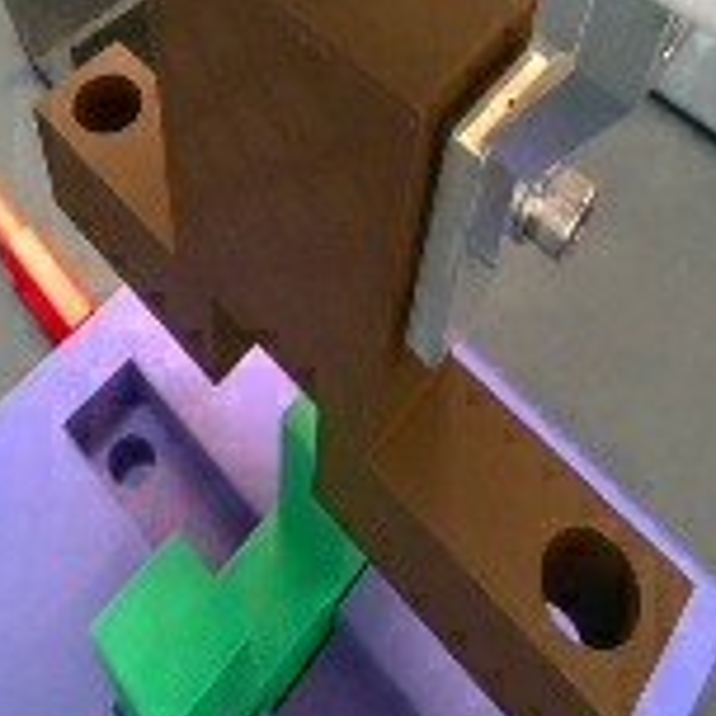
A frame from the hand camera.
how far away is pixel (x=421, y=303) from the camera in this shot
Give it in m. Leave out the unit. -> 0.133
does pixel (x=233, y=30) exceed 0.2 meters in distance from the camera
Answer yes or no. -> no
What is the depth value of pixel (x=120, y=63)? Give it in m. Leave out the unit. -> 0.210
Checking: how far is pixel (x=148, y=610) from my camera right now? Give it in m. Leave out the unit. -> 0.186
